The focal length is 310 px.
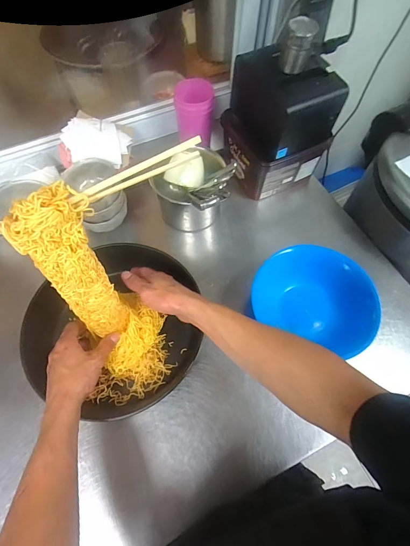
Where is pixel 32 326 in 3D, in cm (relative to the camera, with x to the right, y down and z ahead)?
(-28.2, 8.7, 50.9)

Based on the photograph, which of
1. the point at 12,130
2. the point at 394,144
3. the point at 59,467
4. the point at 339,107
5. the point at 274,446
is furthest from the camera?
the point at 12,130

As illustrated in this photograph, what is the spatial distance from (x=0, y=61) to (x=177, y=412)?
150.2 cm

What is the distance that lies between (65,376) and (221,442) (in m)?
0.271

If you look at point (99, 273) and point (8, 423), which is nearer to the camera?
point (99, 273)

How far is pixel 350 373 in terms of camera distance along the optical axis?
1.145ft

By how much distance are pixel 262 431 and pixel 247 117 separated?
0.583 metres

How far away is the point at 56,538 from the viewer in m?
0.291

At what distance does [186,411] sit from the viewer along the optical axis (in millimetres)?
523

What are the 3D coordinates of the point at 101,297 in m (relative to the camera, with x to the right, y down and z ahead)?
(-0.141, 0.034, 0.424)

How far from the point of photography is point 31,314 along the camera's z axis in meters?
0.513

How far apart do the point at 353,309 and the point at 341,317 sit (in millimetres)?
27

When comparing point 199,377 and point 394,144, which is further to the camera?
point 394,144

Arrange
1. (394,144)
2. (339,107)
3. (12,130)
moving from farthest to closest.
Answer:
1. (12,130)
2. (394,144)
3. (339,107)

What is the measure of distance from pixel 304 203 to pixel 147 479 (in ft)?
2.206

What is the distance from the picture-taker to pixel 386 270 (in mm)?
648

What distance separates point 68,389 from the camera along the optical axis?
39.6 cm

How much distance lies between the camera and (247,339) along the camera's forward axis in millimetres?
395

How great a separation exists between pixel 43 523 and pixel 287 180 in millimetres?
703

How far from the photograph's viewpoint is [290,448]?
50.2cm

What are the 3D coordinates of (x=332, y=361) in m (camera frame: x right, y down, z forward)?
(0.146, 0.102, 0.357)

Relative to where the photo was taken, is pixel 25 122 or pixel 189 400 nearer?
pixel 189 400

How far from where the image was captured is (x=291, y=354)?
0.364m
